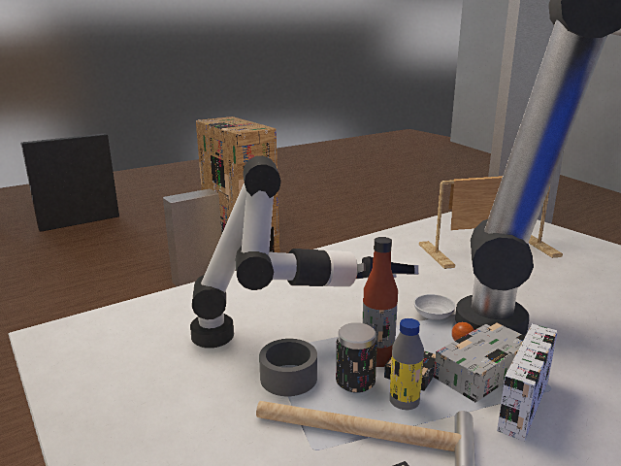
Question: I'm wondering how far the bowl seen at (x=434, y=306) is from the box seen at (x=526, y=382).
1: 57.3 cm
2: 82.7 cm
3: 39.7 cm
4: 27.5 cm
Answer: 3

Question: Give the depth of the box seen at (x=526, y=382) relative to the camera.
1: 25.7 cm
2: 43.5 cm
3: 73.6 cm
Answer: 3

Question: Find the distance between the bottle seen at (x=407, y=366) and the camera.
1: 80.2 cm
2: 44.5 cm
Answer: 1

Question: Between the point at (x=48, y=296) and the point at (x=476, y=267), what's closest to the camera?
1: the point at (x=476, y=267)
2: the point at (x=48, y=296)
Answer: 1

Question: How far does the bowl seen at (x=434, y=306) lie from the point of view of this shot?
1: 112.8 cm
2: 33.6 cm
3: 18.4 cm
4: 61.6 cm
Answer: 1

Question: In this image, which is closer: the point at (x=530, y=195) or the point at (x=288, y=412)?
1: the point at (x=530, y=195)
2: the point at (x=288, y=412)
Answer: 2

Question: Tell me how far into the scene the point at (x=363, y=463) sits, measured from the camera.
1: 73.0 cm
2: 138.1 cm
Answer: 1

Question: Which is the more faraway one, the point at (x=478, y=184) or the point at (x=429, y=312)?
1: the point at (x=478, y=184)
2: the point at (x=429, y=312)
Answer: 1

